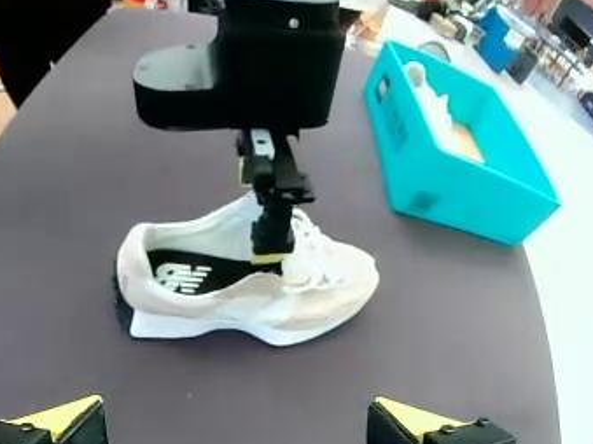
Operator: Tell me how far into the scene the spot at pixel (x=266, y=184) sits, measured from the camera. Give it in centimetres. Answer in JSON.
Robot: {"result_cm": 20.1}
Operator: Estimate the camera's range to the spot at pixel (x=123, y=324). Give it in centimetres. Answer in JSON.
Robot: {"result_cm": 34.5}
Operator: How far is it from the spot at pixel (x=170, y=149) over to the spot at pixel (x=536, y=334), in centimetres? Answer in JSON.
Robot: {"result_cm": 67.6}
Operator: Who's farther from the camera here, the spot at pixel (x=168, y=16) or the spot at pixel (x=413, y=144)? Answer in JSON.
Robot: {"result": "spot at pixel (x=168, y=16)"}
Operator: i need the depth for the spot at pixel (x=170, y=149)
Give it in centimetres. Answer in JSON.
Robot: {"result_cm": 51.4}
Operator: For this image, determine the depth of the spot at pixel (x=90, y=298). Give it in centimetres. Answer in JSON.
Robot: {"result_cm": 34.9}
